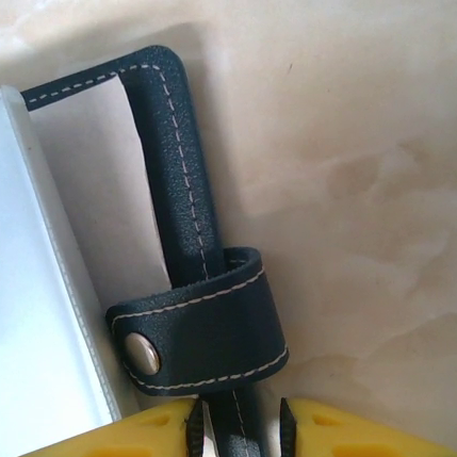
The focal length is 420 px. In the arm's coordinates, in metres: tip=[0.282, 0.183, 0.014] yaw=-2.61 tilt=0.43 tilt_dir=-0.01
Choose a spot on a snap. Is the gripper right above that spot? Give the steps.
Snap: at (142, 353)
Going straight down, the gripper lands at: (242, 418)
Offset right in the picture ≈ -0.015 m
Offset up in the picture ≈ 0.019 m
Picture right, in the arm's axes = (cos(yaw), sin(yaw)) = (cos(-2.61), sin(-2.61)) = (-0.862, -0.507)
Picture up, in the arm's axes = (-sin(yaw), cos(yaw)) = (0.507, -0.862)
Move = offset right × picture right + offset up × picture up = -0.015 × (-0.862, -0.507) + 0.019 × (0.507, -0.862) = (0.023, -0.009) m
New position = tip + move = (0.282, 0.183) + (0.023, -0.009) = (0.305, 0.174) m
Length of the move = √(0.023² + (-0.009)²) = 0.025 m
Lined up (within 0.02 m)? 0.025 ≥ 0.02, so no
